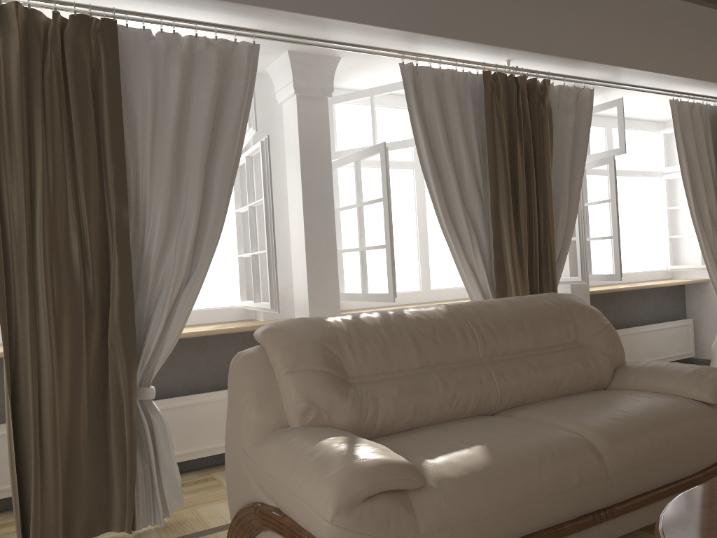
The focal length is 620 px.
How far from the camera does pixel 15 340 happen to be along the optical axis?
2456mm

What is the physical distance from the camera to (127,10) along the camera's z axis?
2.64 meters

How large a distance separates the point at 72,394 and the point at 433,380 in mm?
1459

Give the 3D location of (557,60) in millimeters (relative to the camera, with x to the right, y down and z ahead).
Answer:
(1235, -1296, 3863)

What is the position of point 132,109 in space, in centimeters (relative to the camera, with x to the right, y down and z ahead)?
(-99, -70, 272)

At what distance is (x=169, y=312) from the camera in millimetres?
2793

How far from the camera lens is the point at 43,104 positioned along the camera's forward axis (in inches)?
97.0

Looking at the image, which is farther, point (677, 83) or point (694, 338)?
point (694, 338)

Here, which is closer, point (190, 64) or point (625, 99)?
point (190, 64)

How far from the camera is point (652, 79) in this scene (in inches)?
174

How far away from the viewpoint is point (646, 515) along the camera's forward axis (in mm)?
2271

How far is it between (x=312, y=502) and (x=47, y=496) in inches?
52.8

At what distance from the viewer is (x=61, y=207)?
2505mm

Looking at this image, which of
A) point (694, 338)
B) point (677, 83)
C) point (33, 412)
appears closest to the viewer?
point (33, 412)

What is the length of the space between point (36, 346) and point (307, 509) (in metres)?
1.40

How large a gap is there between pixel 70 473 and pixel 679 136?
4.54 meters

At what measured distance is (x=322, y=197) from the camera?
3564 mm

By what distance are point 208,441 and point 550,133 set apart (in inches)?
109

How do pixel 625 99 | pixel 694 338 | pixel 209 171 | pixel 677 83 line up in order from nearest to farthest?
pixel 209 171, pixel 677 83, pixel 625 99, pixel 694 338

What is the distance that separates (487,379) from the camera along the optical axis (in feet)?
8.40

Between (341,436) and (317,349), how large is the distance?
1.42 feet

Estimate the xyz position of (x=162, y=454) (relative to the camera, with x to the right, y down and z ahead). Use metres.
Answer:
(-0.86, 0.82, 2.73)
